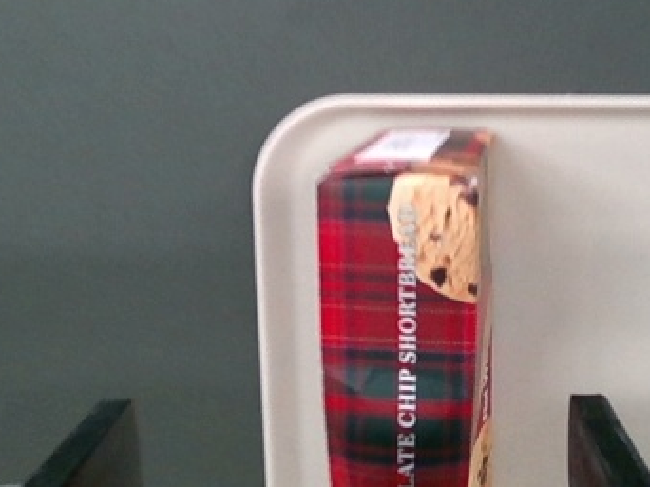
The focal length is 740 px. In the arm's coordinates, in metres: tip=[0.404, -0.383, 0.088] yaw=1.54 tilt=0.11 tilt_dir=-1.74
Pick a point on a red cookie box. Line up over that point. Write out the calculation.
Red cookie box: pixel (405, 364)
Where the gripper would land: (347, 400)
Offset right in the image ≈ 0.015 m
Offset up in the image ≈ 0.013 m
Image right, in the arm's axes = (cos(yaw), sin(yaw)) = (cos(1.54), sin(1.54)) = (0.031, 1.000)
Image up, in the arm's axes = (-sin(yaw), cos(yaw)) = (-1.000, 0.031)
Move = offset right × image right + offset up × image up = 0.015 × (0.031, 1.000) + 0.013 × (-1.000, 0.031) = (-0.013, 0.015) m
Target = tip + move = (0.404, -0.383) + (-0.013, 0.015) = (0.391, -0.368) m
Length of the move = √((-0.013)² + 0.015²) = 0.01985 m
Lined up already (within 0.02 m)? 0.01985 < 0.02, so yes
